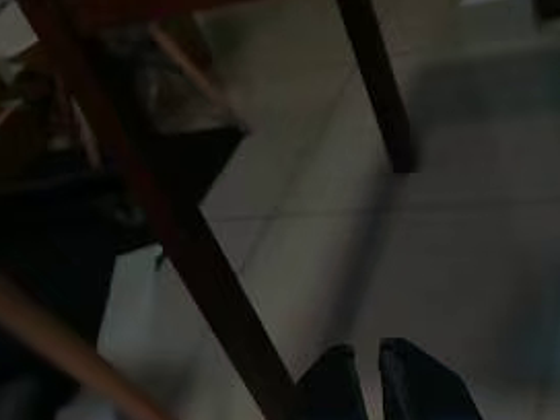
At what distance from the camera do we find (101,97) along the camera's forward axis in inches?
29.16

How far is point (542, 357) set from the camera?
98.2 centimetres

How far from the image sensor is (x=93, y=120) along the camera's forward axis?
0.750m

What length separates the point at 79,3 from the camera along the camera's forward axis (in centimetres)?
68.9

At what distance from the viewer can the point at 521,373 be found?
0.974 m

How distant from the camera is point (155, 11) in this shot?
66.8cm

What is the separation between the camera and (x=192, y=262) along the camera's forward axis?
85.3 centimetres

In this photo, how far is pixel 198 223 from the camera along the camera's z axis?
83.6 centimetres
